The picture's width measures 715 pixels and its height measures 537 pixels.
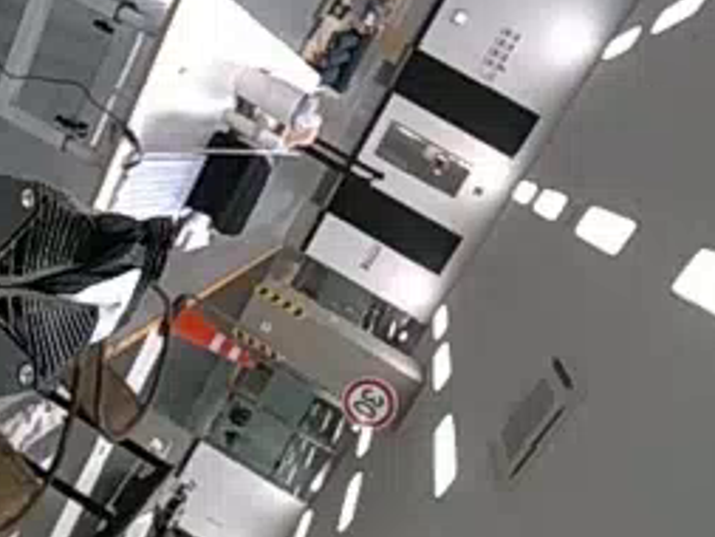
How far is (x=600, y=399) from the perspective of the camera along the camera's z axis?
11.824 ft

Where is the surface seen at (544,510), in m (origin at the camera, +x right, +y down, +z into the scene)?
(1.026, 1.348, 3.475)

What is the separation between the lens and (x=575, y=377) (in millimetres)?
4088

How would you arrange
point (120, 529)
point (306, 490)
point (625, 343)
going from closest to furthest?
point (120, 529), point (625, 343), point (306, 490)

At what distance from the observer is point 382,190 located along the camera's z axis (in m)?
8.904

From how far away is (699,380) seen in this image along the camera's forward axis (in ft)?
9.429

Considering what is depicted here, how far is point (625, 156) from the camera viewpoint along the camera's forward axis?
18.402ft

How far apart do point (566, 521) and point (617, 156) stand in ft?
12.201

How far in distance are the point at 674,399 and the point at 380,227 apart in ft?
20.588

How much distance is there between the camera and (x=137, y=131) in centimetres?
106.3

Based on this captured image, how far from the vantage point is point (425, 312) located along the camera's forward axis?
9.219 meters

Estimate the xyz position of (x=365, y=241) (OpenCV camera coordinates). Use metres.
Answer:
(0.096, -0.390, 9.071)

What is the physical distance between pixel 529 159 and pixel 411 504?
510.5 centimetres

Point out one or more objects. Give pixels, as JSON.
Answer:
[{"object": "packet", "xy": [108, 292]}]

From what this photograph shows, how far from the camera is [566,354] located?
4392 millimetres

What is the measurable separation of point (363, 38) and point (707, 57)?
2.704m

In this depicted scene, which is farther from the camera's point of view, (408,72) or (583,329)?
(408,72)
